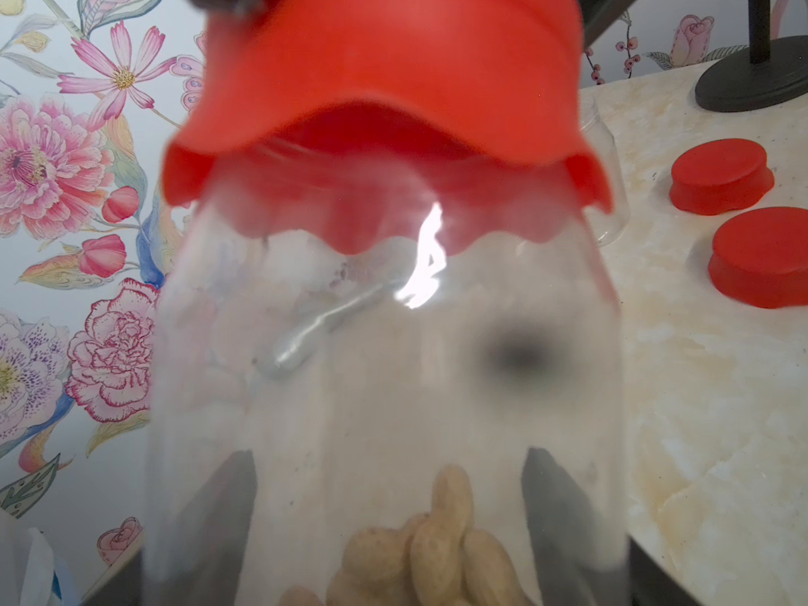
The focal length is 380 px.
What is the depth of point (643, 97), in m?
0.514
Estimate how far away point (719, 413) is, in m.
0.237
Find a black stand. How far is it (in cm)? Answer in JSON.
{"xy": [782, 68], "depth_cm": 39.3}
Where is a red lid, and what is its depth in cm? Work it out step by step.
Position in the image: (778, 263)
Opposite edges: (772, 207), (783, 306)
Apparent size = √((783 - 772)² + (306 - 207)²) = 100 px
True size ≈ 7.1 cm
Distance = focal length × true size / apparent size = 380 × 7.1 / 100 = 27.0 cm
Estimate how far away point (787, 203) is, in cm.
30.9
